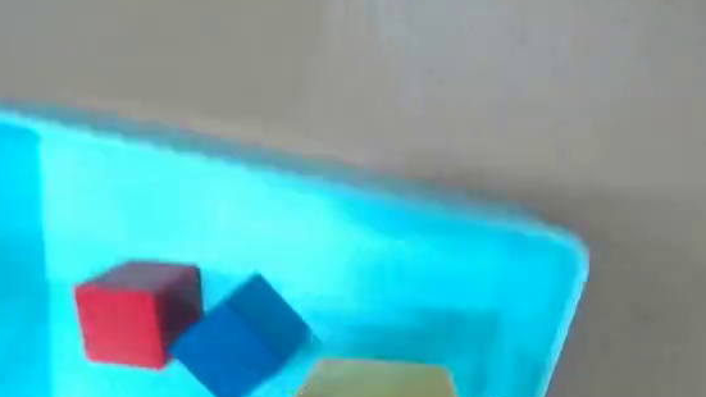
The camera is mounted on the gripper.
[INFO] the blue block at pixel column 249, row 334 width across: 4.7 cm
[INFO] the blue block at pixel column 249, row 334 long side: 6.7 cm
